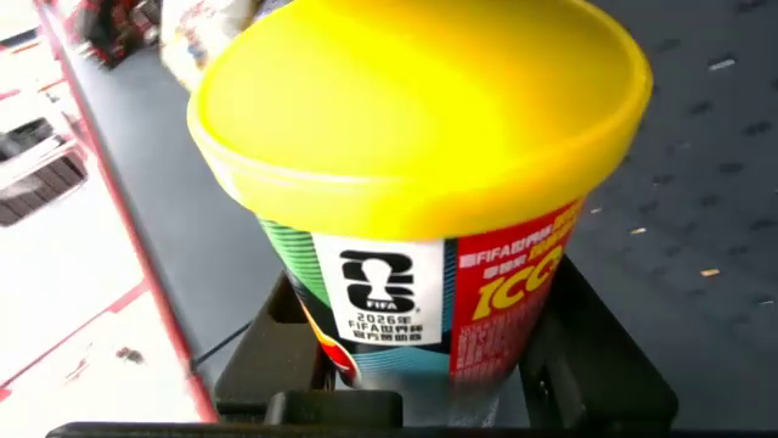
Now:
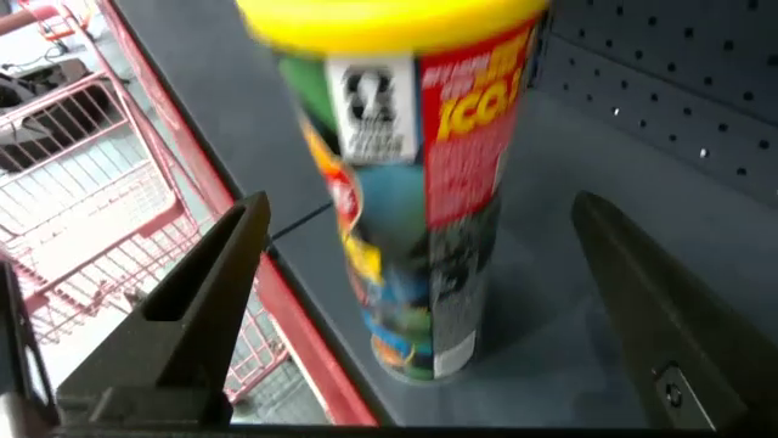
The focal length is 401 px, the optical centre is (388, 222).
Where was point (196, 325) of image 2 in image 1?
on the gripper
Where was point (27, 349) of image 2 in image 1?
out of view
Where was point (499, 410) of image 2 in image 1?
out of view
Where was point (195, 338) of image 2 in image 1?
on the gripper
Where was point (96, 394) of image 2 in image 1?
on the gripper
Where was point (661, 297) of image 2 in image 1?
on the gripper
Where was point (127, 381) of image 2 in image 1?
on the gripper
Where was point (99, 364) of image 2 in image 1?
on the gripper
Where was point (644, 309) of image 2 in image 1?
on the gripper
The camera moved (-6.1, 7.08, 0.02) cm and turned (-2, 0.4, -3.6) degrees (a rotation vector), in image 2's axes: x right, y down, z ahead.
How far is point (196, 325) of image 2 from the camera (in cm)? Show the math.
Match in image 1: it moves with the camera, so can't triangulate
Depth by eye ≈ 7.8 cm
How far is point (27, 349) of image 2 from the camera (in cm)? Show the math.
Match in image 1: out of view, so can't triangulate
Depth by eye ≈ 42.2 cm
